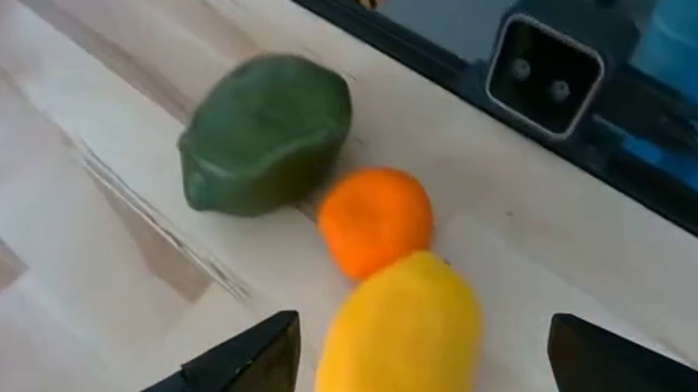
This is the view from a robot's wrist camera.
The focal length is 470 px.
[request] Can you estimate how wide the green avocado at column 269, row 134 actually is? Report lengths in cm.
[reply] 5.4
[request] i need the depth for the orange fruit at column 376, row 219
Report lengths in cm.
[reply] 16.4
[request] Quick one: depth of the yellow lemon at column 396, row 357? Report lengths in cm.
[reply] 12.6
